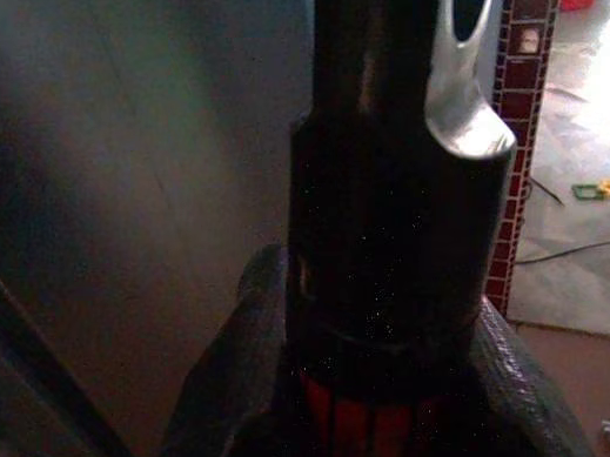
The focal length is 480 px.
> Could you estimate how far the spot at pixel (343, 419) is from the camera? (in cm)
6.1 centimeters
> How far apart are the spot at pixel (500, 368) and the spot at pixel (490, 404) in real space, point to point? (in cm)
0.6 centimeters
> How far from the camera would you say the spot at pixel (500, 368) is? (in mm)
60 millimeters
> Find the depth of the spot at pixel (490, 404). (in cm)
5.6 centimeters
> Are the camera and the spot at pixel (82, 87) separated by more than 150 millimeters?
Yes
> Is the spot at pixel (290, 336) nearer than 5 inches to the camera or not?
Yes
